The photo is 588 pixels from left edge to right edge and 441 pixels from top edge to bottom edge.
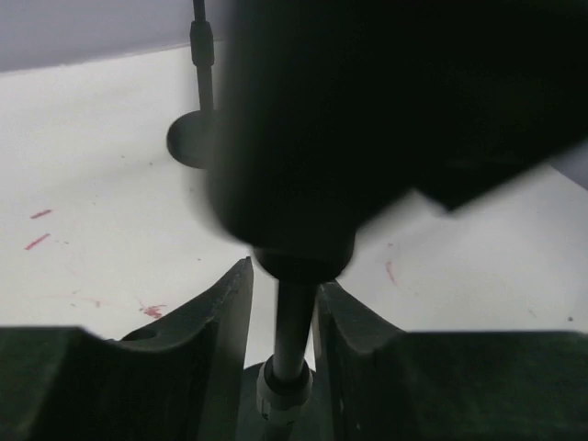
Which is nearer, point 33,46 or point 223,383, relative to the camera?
point 223,383

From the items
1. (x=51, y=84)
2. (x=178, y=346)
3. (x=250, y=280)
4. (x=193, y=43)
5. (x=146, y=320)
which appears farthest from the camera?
(x=51, y=84)

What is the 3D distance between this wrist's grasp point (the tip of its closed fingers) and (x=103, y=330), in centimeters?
22.8

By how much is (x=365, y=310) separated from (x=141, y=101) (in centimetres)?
53.4

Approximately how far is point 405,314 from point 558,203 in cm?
30.0

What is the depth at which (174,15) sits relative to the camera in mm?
624

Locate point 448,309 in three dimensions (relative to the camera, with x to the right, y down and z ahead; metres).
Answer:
(0.149, 0.082, 0.349)

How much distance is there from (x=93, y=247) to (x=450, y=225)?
0.390m

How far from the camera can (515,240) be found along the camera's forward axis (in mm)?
420

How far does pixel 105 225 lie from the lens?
1.214ft

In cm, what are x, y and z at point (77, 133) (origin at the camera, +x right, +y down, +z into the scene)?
(-28.3, -11.8, 46.0)

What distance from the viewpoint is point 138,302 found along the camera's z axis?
31.9 cm

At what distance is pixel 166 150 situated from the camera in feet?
1.496

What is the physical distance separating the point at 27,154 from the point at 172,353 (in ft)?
1.604

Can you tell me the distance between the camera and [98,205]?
0.387 metres

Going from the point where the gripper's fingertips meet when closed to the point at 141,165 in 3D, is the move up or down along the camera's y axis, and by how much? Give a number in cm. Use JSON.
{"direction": "up", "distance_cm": 9.0}

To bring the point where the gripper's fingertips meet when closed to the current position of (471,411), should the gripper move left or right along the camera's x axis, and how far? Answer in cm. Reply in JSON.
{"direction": "right", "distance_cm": 2.1}

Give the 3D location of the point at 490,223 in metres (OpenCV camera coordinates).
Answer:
(0.235, -0.001, 0.434)

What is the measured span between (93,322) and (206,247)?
119 millimetres

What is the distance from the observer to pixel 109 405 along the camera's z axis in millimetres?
42

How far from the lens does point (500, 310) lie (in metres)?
0.355

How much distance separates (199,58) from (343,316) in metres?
0.371

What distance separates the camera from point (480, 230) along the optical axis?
42.4 cm

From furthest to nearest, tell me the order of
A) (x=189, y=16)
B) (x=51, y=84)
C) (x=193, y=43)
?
1. (x=189, y=16)
2. (x=51, y=84)
3. (x=193, y=43)

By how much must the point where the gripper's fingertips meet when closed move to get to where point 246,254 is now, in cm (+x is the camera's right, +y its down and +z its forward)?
(-4.4, 1.1, 21.8)

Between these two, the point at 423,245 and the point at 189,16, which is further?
the point at 189,16

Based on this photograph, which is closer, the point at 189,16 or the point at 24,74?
the point at 24,74
